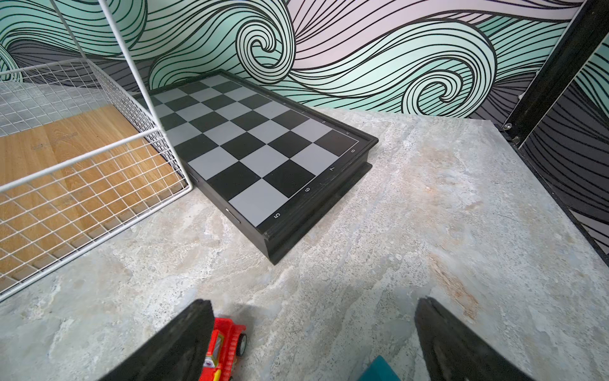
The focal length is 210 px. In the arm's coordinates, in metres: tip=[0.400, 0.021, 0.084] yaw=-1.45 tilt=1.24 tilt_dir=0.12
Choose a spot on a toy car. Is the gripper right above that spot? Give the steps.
Toy car: at (229, 339)
Spot straight below the gripper: (308, 353)
Offset right in the picture ≈ -0.054 m
Offset up in the picture ≈ 0.004 m
Picture right, in the arm's axes = (cos(yaw), sin(yaw)) = (cos(-1.45), sin(-1.45)) = (0.121, -0.993)
Picture up, in the arm's axes = (-sin(yaw), cos(yaw)) = (0.993, 0.121)
Move = offset right × picture right + offset up × picture up = -0.054 × (0.121, -0.993) + 0.004 × (0.993, 0.121) = (-0.003, 0.054) m
New position = tip + move = (0.400, 0.021) + (-0.003, 0.054) = (0.397, 0.075) m
Distance to move = √((-0.003)² + 0.054²) = 0.054 m
Lined up (within 0.02 m)? 0.054 ≥ 0.02, so no
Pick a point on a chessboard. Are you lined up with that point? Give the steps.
Chessboard: at (269, 157)
Spot straight below the gripper: (308, 353)
Offset right in the picture ≈ -0.047 m
Offset up in the picture ≈ 0.171 m
Picture right, in the arm's axes = (cos(yaw), sin(yaw)) = (cos(-1.45), sin(-1.45)) = (0.121, -0.993)
Picture up, in the arm's axes = (-sin(yaw), cos(yaw)) = (0.993, 0.121)
Move = offset right × picture right + offset up × picture up = -0.047 × (0.121, -0.993) + 0.171 × (0.993, 0.121) = (0.164, 0.067) m
New position = tip + move = (0.400, 0.021) + (0.164, 0.067) = (0.564, 0.088) m
Distance to move = √(0.164² + 0.067²) = 0.177 m
Lined up (within 0.02 m)? 0.177 ≥ 0.02, so no
